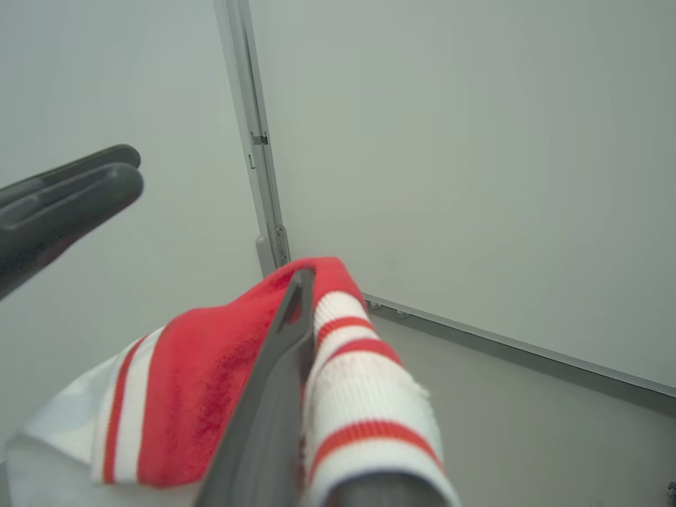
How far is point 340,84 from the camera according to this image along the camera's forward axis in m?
0.754

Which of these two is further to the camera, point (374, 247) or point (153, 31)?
point (374, 247)

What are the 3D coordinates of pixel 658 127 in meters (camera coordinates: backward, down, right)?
(-0.513, -0.179, 0.454)

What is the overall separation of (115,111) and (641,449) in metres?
1.097

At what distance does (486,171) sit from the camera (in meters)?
0.665

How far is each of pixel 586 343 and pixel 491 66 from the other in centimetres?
53.7

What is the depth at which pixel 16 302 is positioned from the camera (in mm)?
521

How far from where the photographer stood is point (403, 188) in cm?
77.4

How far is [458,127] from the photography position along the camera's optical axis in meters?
0.661

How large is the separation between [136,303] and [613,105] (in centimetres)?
91.3

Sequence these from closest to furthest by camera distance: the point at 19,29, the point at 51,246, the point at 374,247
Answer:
the point at 51,246
the point at 19,29
the point at 374,247

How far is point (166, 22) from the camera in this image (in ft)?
2.059

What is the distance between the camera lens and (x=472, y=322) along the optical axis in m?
0.813

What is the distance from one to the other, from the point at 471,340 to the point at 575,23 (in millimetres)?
664

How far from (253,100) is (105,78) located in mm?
384

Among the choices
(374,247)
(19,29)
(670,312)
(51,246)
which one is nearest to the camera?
(51,246)

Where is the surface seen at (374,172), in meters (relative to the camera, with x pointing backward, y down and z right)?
(-0.797, -0.184, 0.083)

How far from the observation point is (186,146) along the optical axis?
2.342 ft

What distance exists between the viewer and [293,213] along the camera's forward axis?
3.282ft

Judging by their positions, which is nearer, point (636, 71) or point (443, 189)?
point (636, 71)

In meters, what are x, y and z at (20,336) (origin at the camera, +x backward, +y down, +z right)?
(-0.537, 0.145, -0.552)

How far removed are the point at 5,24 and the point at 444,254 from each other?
867 millimetres

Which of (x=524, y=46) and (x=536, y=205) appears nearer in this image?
(x=524, y=46)
